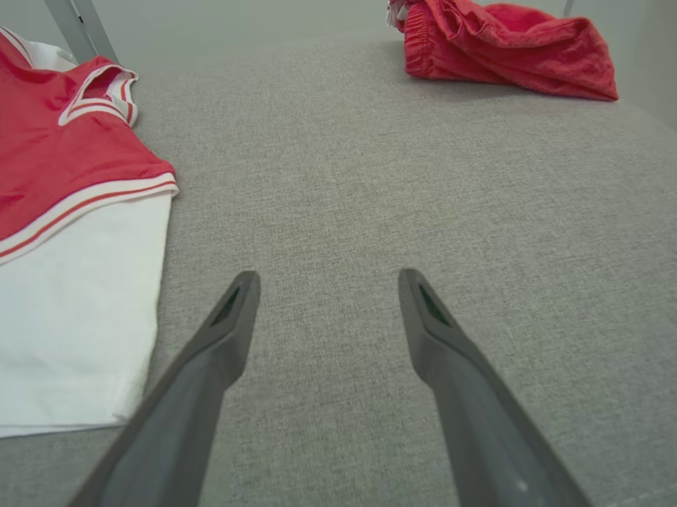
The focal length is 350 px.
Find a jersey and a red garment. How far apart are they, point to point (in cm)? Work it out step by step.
Jersey: at (13, 152), depth: about 22.9 cm
Red garment: at (501, 44), depth: about 22.7 cm
Difference in the image plane: about 33.7 cm
Depth difference = 22.9 - 22.7 = 0.2 cm
Total distance = sqrt(difference in the image plane^2 + depth difference^2) = sqrt(33.7^2 + 0.2^2) = 33.7 cm
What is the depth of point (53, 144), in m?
0.235
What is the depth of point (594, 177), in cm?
19.9
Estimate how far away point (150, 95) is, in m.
0.302
